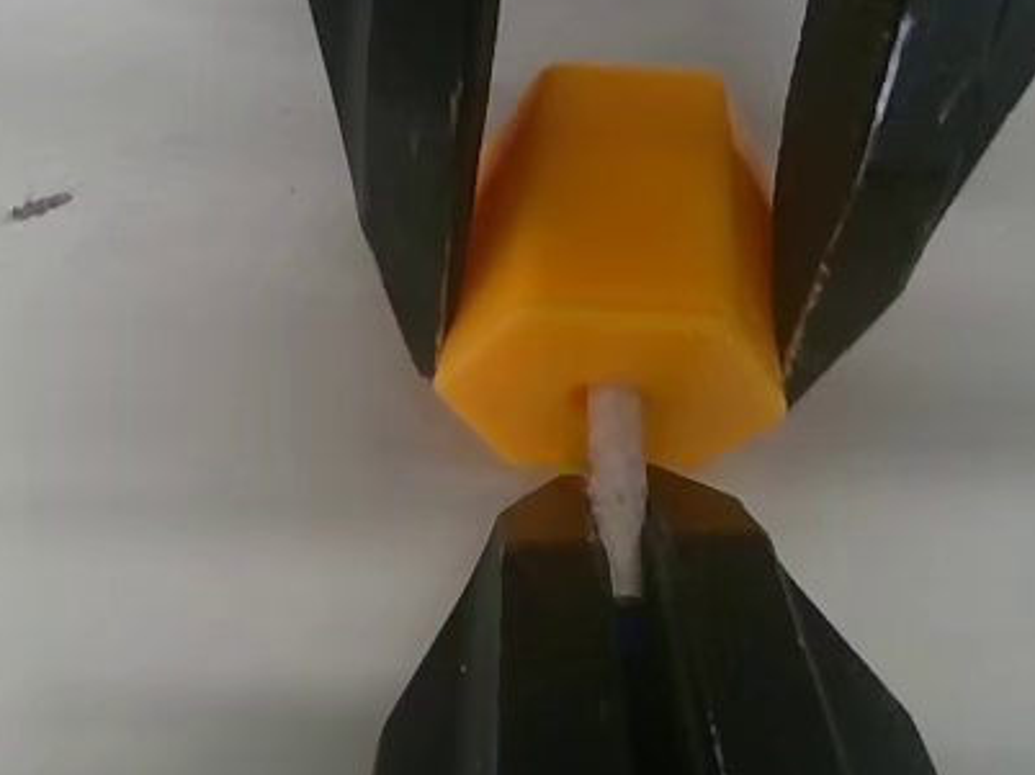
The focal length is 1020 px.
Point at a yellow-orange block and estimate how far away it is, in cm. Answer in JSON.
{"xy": [611, 269], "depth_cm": 8.5}
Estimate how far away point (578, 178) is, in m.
0.091
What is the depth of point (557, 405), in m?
0.092
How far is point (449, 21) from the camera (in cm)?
7.4
